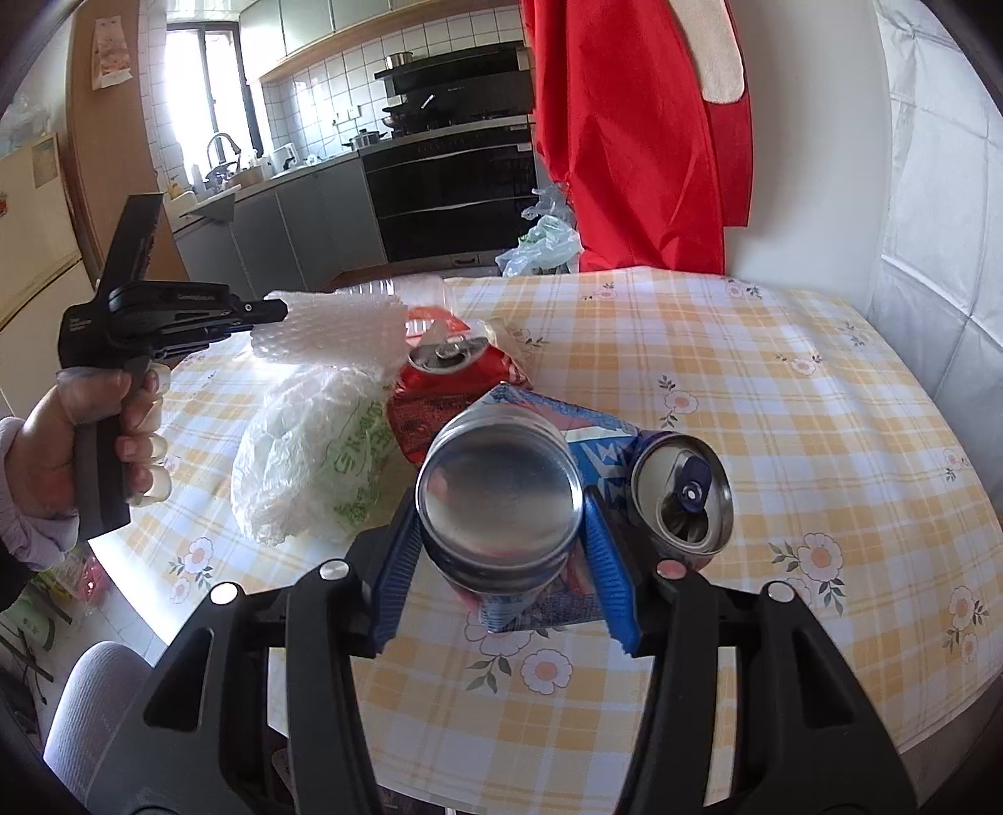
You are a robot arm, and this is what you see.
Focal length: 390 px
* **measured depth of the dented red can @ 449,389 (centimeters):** 23.3
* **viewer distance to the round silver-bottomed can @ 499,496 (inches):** 4.3
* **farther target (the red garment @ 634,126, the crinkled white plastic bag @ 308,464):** red garment
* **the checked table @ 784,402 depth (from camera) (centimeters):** 28.5
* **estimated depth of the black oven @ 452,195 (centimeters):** 176.3
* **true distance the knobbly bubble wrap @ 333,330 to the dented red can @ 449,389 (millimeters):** 113
